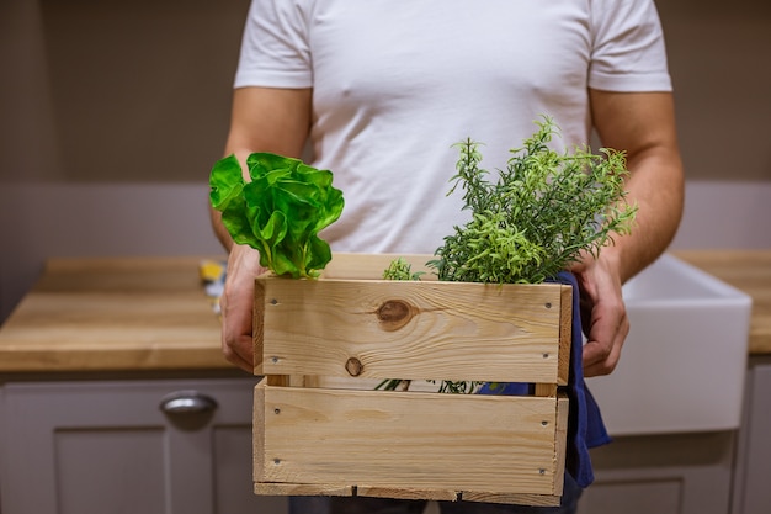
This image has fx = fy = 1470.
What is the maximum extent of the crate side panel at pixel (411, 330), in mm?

About 343 mm.

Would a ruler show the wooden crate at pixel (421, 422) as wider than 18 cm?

Yes.

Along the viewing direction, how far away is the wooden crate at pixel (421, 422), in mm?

Looks like 1724 mm.

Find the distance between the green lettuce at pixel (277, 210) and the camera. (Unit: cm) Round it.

That's 160 cm.

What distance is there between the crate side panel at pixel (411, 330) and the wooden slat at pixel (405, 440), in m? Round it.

~0.14 m

